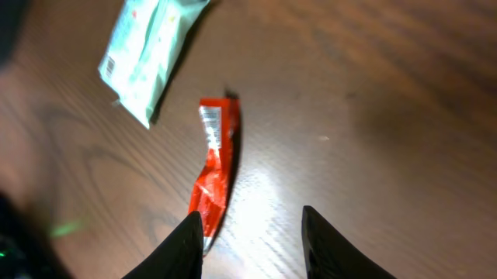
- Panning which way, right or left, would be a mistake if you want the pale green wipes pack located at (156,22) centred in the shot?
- Right
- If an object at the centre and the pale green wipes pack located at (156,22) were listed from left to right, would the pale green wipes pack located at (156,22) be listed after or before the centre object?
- Before
